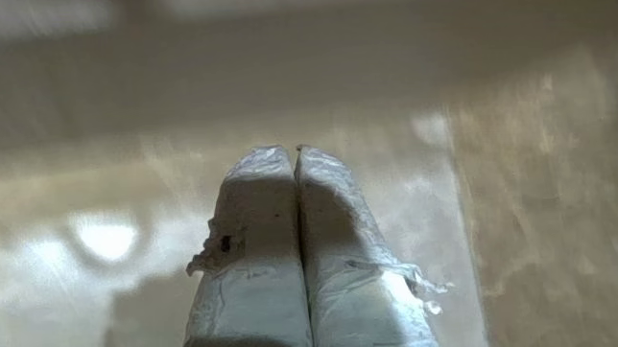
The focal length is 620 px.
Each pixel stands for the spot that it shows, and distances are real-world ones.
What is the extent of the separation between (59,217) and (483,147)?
1.343ft

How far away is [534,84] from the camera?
545mm

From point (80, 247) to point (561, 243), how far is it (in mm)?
423

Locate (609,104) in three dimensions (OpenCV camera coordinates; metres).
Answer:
(0.215, -0.049, 0.474)

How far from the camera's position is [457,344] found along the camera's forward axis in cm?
64.8

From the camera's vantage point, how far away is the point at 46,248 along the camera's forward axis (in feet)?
1.770

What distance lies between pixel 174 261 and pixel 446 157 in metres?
0.304

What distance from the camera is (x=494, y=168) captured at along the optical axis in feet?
2.004

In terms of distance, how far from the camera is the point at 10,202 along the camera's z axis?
0.535 metres

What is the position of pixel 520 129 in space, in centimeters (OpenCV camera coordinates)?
(18.4, -3.8, 56.8)

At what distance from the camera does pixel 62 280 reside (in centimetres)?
54.0

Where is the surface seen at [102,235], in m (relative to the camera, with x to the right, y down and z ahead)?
(-0.193, 0.058, 0.556)

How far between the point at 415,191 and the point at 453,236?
0.062 metres

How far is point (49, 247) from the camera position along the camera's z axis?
54.0 centimetres

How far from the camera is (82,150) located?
56.2 centimetres

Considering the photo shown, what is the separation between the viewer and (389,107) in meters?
0.663

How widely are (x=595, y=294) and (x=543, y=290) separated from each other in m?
0.061

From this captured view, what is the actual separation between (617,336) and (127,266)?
1.357 ft
